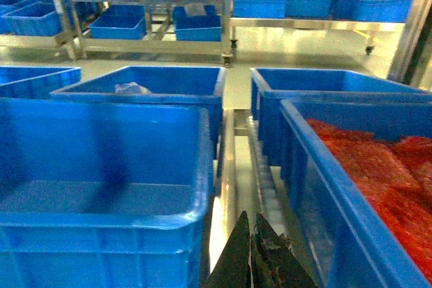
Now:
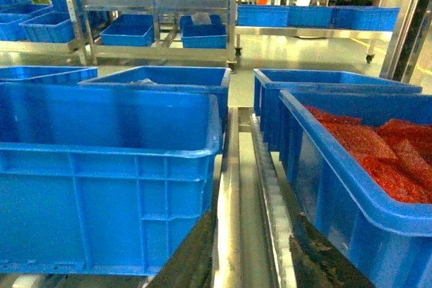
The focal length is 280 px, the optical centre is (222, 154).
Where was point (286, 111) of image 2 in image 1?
[288, 128]
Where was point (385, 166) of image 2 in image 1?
[407, 201]
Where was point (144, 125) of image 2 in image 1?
[126, 143]
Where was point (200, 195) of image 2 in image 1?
[184, 265]
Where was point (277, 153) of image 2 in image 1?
[278, 169]
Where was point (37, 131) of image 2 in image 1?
[3, 150]
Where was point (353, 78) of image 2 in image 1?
[359, 81]
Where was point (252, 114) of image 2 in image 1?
[249, 116]
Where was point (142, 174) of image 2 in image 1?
[105, 246]
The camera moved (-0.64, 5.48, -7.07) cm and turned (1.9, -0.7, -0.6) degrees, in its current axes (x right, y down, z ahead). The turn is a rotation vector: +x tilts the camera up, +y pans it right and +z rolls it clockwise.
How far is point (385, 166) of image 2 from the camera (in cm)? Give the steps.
Same point in image 1: (407, 201)
Lens distortion: small
Corrected for the turn = (407, 201) rotated by (-1.9, 0.7, 0.6) degrees = (413, 213)
Shift in y = 213 − 166 = 47 px
Pixels from centre = 213 − 154 = 59 px
Depth = (focal length × move down − pixels from centre × move ahead) / shift = (280 × 5.48 − 59 × (-7.07)) / 47 = (1534.4 − (-417.13)) / 47 = 1951.53 / 47 = 41.5 cm
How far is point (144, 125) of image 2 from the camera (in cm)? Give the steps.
Same point in image 1: (126, 143)
Lens distortion: small
Corrected for the turn = (126, 143) rotated by (-1.9, 0.7, 0.6) degrees = (130, 151)
Shift in y = 151 − 125 = 26 px
Pixels from centre = 151 − 154 = -3 px
Depth = (focal length × move down − pixels from centre × move ahead) / shift = (280 × 5.48 − (-3) × (-7.07)) / 26 = (1534.4 − 21.21) / 26 = 1513.19 / 26 = 58.2 cm
